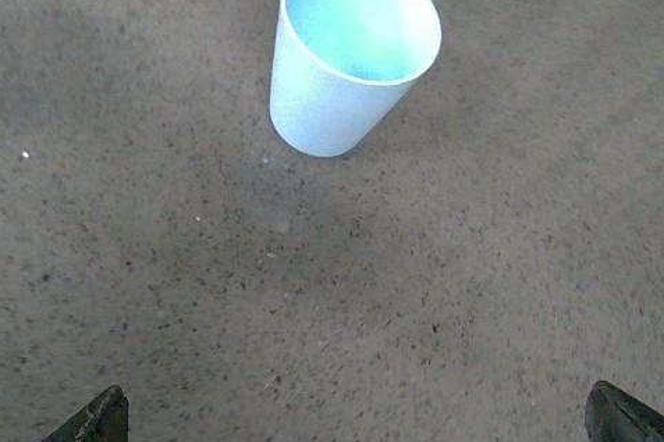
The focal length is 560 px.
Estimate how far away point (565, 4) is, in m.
0.433
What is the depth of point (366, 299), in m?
0.296
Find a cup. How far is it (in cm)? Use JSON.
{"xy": [359, 31], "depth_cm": 29.0}
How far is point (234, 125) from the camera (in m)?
0.311
